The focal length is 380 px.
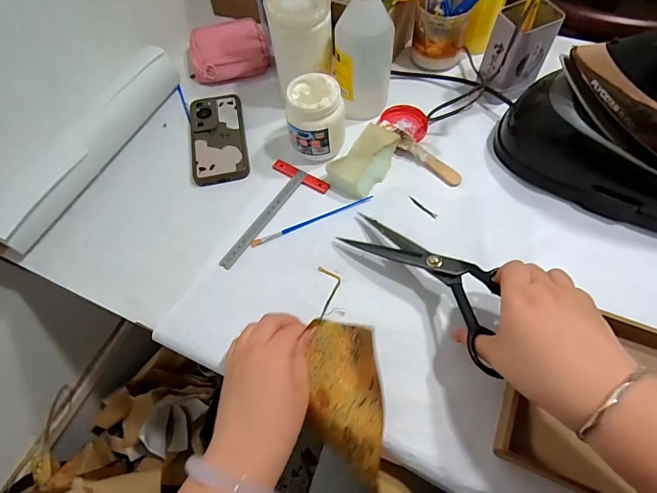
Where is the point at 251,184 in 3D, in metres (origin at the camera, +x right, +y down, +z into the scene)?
(-0.106, -0.085, 0.526)

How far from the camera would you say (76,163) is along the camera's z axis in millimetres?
497

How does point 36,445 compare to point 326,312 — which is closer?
point 326,312

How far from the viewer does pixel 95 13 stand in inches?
19.93

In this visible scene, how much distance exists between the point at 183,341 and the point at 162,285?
82 millimetres

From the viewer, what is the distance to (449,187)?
0.503m

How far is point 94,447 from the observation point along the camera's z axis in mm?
720

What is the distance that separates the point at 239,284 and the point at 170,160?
8.96 inches

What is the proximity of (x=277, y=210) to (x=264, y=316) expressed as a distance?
167 mm

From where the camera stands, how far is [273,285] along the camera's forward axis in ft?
1.495

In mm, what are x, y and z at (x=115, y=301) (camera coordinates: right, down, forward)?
(-254, 65, 453)

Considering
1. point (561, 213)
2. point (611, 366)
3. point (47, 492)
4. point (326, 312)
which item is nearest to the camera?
point (611, 366)

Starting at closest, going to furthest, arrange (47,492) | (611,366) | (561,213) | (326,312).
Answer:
(611,366)
(326,312)
(561,213)
(47,492)

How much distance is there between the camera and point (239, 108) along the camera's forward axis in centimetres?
58.8

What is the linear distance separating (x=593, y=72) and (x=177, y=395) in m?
0.832

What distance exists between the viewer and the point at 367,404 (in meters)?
0.352

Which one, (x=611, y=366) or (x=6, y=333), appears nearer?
(x=611, y=366)

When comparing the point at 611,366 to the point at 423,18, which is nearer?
the point at 611,366

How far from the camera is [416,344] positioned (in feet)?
1.344

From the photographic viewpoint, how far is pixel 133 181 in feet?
1.750

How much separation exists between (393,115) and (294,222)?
0.231m

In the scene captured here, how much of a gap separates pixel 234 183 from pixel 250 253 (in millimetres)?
117

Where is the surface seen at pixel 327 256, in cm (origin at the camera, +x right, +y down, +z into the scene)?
(-0.1, 1.2, 46.3)
